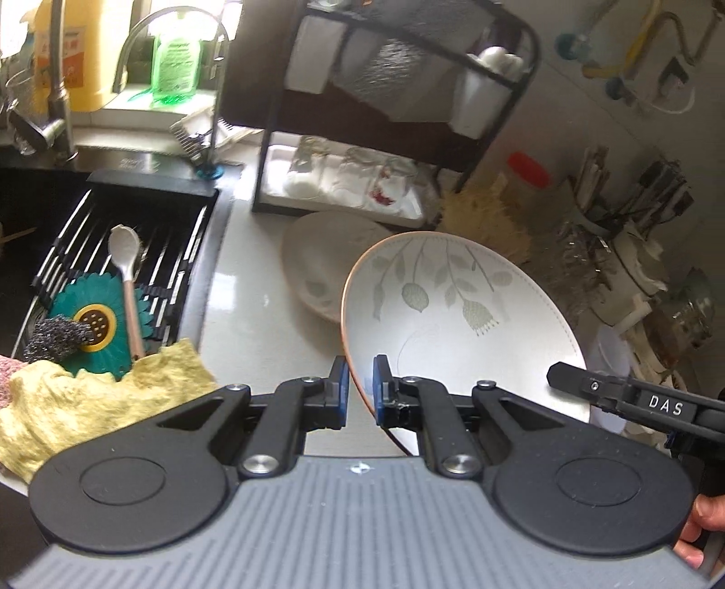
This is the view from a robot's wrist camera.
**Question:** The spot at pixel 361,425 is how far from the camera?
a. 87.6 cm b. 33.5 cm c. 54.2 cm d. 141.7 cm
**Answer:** b

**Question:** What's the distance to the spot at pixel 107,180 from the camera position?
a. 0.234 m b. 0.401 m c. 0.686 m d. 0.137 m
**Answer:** b

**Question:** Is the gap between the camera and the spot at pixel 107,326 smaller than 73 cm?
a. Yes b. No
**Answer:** a

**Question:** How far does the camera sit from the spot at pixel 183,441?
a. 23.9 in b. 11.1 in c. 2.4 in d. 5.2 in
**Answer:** c

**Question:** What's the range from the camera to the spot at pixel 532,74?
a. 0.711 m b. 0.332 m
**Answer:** b

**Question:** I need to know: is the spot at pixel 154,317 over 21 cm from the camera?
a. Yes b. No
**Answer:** a

